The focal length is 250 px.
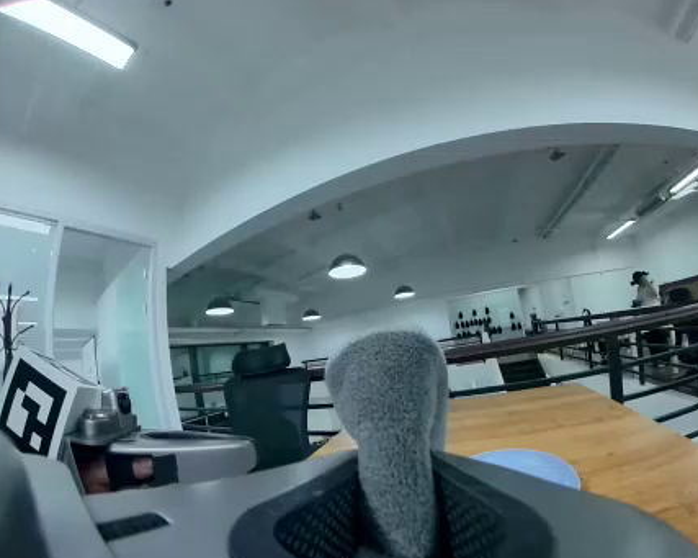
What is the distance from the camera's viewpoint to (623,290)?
11.180 feet

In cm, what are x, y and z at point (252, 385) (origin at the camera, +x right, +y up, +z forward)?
(-58.4, -59.2, 134.5)

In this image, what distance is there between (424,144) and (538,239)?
4880mm

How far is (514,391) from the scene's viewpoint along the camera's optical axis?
0.88 meters

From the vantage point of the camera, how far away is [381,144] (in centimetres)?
158.4

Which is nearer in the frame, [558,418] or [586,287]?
[558,418]

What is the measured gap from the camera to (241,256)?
4688 millimetres

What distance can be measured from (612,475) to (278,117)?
279.6cm

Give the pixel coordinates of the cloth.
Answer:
(388, 405)

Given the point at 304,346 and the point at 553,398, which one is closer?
the point at 553,398

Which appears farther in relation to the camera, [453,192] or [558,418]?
[453,192]

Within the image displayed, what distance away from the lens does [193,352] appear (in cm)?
486.5

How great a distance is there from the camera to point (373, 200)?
3733 millimetres

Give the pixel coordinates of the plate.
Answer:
(527, 468)

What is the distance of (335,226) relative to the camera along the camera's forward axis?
14.062 ft

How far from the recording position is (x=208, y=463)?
136 mm

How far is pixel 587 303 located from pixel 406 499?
20.625 feet

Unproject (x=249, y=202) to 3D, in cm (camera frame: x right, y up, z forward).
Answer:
(-82.4, 63.9, 204.7)

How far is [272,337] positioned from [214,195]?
3954 mm
